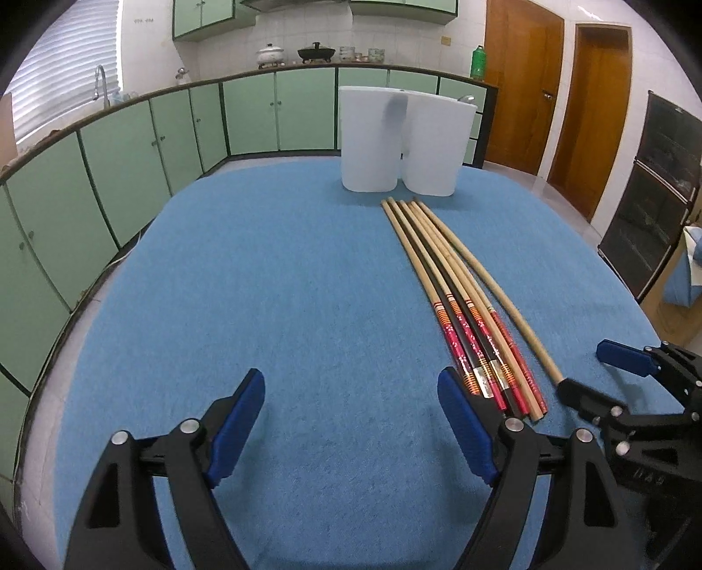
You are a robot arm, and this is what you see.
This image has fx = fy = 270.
spatial distance the blue table cloth @ <285, 285> to the spot at <377, 85>: 199.5 centimetres
distance to the spot at <312, 94> minus distance to the blue table cloth @ <285, 285>: 136.8 centimetres
measured depth of the spot at <251, 440>: 11.1 centimetres
3D dist the spot at <251, 440> to the spot at <455, 97>: 219.2 centimetres
range to the spot at <210, 264>: 19.9 centimetres
